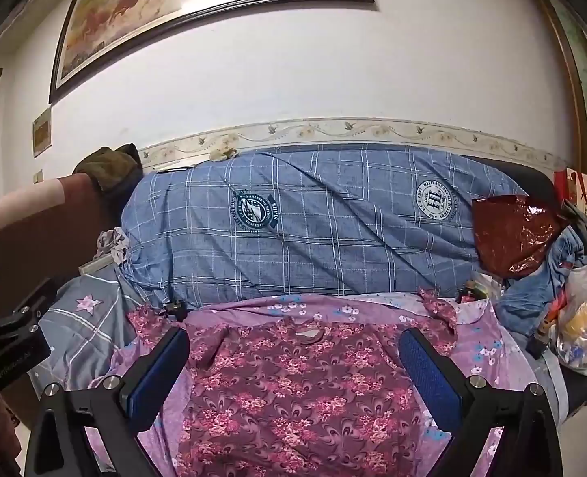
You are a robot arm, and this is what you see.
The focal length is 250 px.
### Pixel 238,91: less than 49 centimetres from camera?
Nope

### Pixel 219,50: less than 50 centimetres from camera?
Nope

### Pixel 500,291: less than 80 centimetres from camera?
Yep

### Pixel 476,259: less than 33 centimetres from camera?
Nope

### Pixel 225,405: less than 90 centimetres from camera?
Yep

